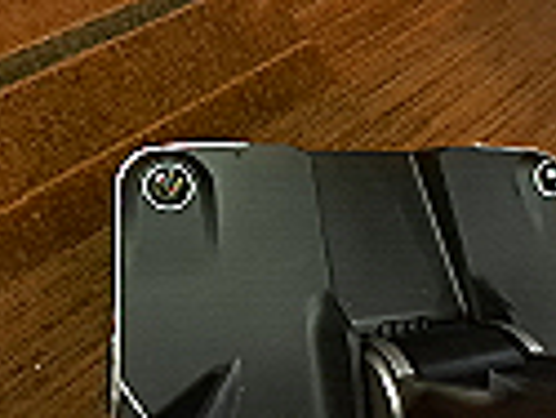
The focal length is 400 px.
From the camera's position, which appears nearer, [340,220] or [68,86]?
[340,220]

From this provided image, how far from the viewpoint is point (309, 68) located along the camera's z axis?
2.793 ft

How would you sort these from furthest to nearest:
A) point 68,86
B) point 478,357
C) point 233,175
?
point 68,86, point 233,175, point 478,357

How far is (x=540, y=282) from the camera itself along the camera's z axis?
0.533 metres

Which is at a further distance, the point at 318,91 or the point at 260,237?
the point at 318,91

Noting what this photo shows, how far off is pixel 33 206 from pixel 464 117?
2.970ft

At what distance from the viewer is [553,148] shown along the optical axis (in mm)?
998

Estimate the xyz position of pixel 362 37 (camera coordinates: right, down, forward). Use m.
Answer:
(0.192, -0.390, 0.907)

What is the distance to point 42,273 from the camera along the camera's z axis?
649 mm

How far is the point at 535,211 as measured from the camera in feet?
1.875

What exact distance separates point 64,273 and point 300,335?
430 millimetres

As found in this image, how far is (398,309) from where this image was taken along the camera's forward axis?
0.492 metres

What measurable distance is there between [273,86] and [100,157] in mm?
355

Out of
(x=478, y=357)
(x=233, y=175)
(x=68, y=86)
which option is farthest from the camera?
(x=68, y=86)

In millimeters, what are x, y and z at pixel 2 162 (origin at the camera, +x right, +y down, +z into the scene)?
(-443, -75, 671)

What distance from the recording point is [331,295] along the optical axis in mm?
446

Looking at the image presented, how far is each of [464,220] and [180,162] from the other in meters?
0.377

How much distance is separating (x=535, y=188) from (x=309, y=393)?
0.447 m

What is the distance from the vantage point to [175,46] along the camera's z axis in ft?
2.577

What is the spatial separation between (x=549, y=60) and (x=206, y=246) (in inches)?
44.17

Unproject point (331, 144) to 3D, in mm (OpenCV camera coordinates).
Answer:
(111, -133, 827)

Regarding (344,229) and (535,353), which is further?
(344,229)

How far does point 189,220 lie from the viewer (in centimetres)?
44.2
